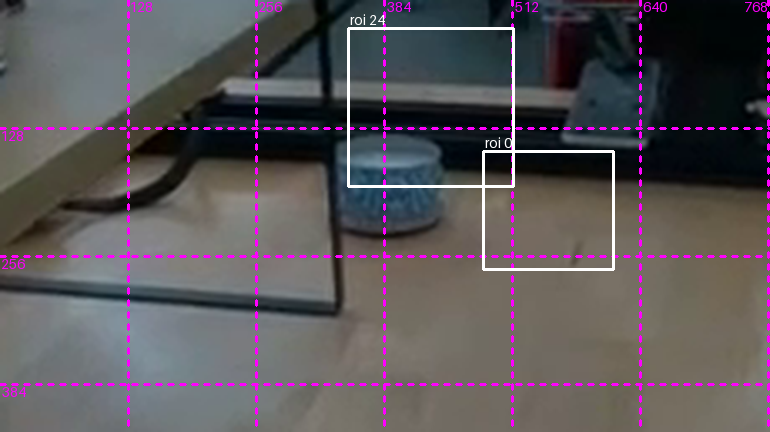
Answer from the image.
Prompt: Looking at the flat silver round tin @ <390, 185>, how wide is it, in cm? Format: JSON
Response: {"value_cm": 5.4}

